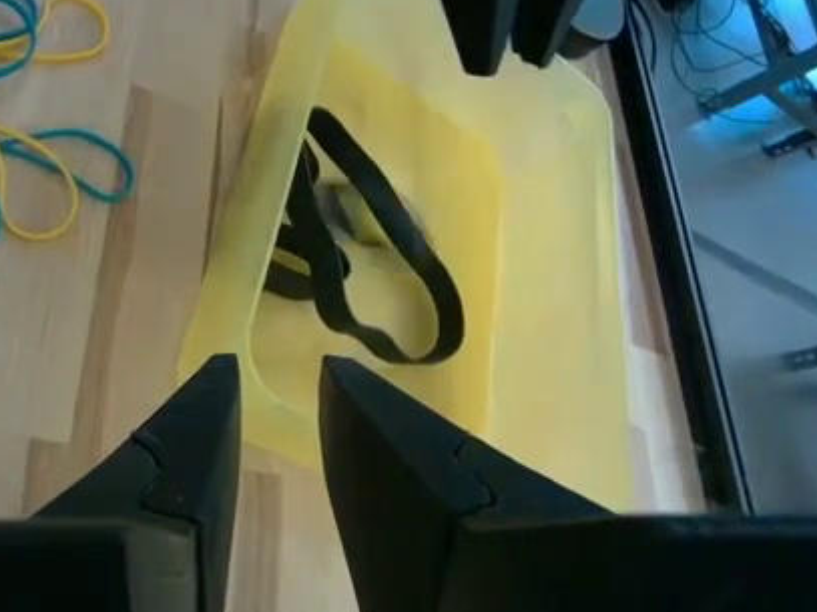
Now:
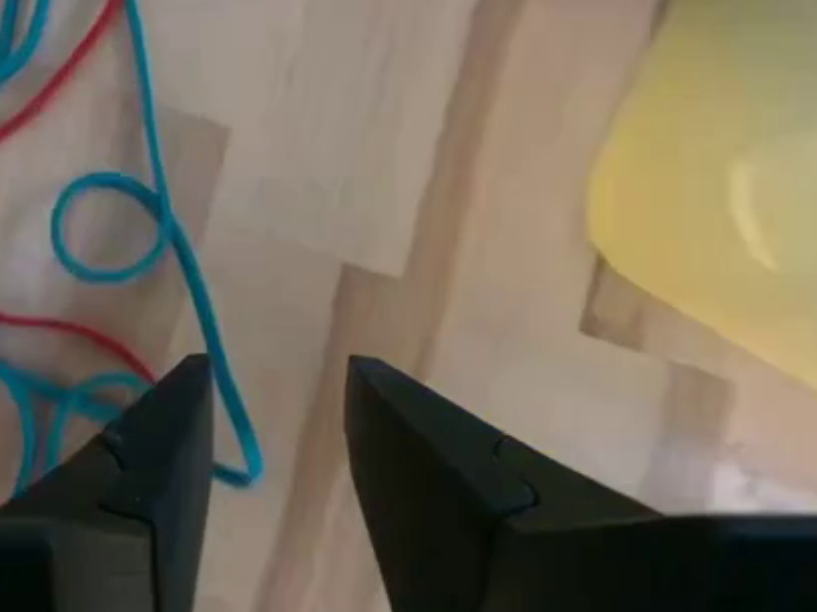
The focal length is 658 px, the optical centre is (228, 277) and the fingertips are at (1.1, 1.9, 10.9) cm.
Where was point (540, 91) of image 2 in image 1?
[142, 319]
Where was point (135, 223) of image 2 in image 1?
out of view
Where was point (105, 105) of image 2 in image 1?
out of view
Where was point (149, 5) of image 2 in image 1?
out of view
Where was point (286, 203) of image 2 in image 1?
out of view
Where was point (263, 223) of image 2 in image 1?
out of view
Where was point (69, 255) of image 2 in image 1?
out of view
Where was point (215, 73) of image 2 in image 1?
out of view
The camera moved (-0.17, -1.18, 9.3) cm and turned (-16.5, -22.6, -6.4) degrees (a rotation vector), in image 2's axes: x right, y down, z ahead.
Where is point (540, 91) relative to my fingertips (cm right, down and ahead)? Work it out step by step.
Match in image 1: (142, 319)
Lens distortion: small
Without the rotation = (142, 319) rotated by (16.5, 22.6, 6.4) degrees = (416, 128)
Disparity in x = 416 - 540 = -124 px
Pixels from centre = 416 - 228 = 188 px
Depth = (focal length · move right - pixels from centre · move ahead) / disparity = (658 · (-0.17) - 188 · 9.3) / (-124) = (-111.86 - 1748.4) / (-124) = -1860.26 / (-124) = 15.0 cm
Right of the camera = (x - centre x) · depth / focal length = (540 - 228) · 15.0 / 658 = 7.1 cm
Down from the camera = (y - centre y) · depth / focal length = (91 - 277) · 15.0 / 658 = -4.2 cm
Offset = (right, down, depth) - fingertips = (7.1, -4.2, 15.0) - (1.1, 1.9, 10.9) = (6.0, -6.1, 4.1) cm
Is that point where the fingertips would close? no
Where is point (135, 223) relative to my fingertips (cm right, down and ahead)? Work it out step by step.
Match in image 1: out of view, so can't triangulate
Depth ≈ 13.3 cm
Right of the camera = (x - centre x) · depth / focal length = (135 - 228) · 13.3 / 658 = -1.9 cm
Down from the camera = (y - centre y) · depth / focal length = (223 - 277) · 13.3 / 658 = -1.1 cm
Offset = (right, down, depth) - fingertips = (-1.9, -1.1, 13.3) - (1.1, 1.9, 10.9) = (-3.0, -3.0, 2.4) cm
Is that point where the fingertips would close? no
